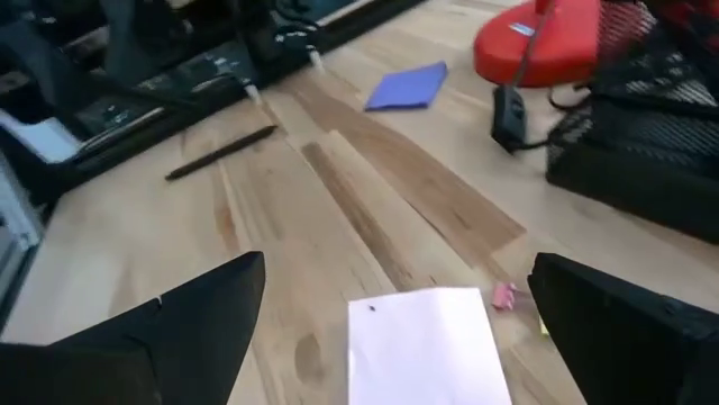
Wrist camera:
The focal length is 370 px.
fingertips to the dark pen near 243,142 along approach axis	13 inches
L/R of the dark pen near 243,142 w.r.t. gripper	left
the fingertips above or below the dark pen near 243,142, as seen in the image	below
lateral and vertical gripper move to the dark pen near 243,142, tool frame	6 inches to the left, 1 inch down
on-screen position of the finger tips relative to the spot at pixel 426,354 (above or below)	above
